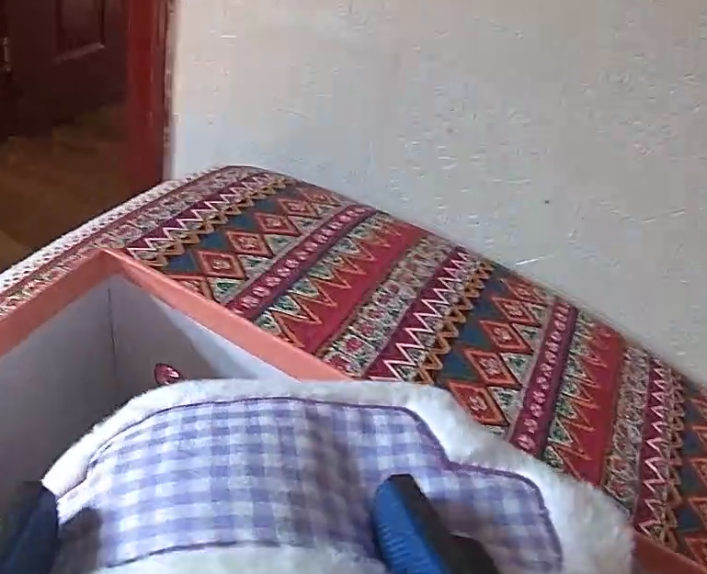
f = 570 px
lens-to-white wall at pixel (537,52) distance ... 19.3in
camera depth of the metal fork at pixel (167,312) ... no metal fork in this image
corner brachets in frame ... false
